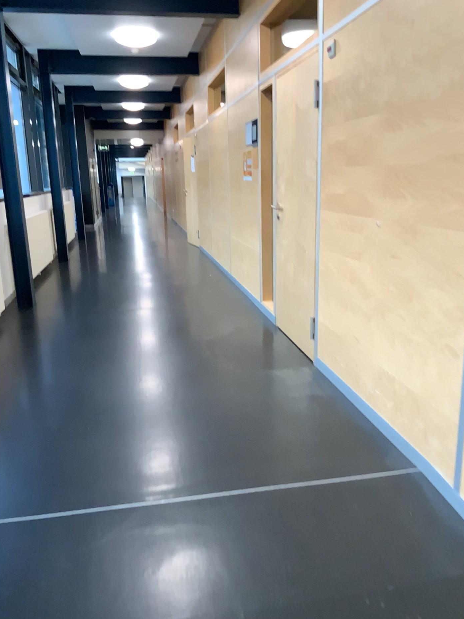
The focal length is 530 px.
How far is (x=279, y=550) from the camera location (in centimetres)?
192

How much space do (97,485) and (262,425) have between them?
3.05 feet

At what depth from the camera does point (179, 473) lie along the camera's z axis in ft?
7.88

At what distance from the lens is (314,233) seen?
140 inches

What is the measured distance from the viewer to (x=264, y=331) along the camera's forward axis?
464cm

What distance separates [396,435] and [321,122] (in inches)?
77.1

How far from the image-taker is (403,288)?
2.42 meters

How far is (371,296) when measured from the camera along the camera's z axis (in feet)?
9.06

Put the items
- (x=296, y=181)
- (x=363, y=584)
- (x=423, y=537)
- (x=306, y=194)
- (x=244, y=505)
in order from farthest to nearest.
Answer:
1. (x=296, y=181)
2. (x=306, y=194)
3. (x=244, y=505)
4. (x=423, y=537)
5. (x=363, y=584)

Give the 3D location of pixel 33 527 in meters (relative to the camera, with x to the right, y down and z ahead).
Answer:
(-0.77, 0.84, 2.04)

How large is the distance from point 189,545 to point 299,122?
116 inches

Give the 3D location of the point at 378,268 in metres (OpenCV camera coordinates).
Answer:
(0.74, -0.20, 2.65)

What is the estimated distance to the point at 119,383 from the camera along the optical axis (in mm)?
3466

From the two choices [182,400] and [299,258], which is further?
[299,258]

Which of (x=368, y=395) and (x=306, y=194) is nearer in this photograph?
(x=368, y=395)

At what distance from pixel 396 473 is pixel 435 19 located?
1876 mm

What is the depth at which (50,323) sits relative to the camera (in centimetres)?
482

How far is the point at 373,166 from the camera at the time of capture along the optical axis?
2609 mm

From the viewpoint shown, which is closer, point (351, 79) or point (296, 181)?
point (351, 79)

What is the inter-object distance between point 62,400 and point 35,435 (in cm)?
45

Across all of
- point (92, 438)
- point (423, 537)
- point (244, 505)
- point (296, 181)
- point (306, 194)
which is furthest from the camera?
point (296, 181)

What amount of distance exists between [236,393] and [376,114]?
1770 millimetres

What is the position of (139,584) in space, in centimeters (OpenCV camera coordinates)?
(-31, 92, 178)
